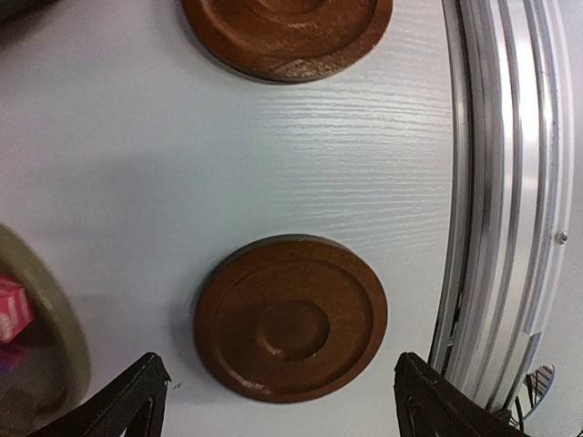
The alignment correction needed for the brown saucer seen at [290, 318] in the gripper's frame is 4mm right and 33mm down.
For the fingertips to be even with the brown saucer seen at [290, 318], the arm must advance 60mm.
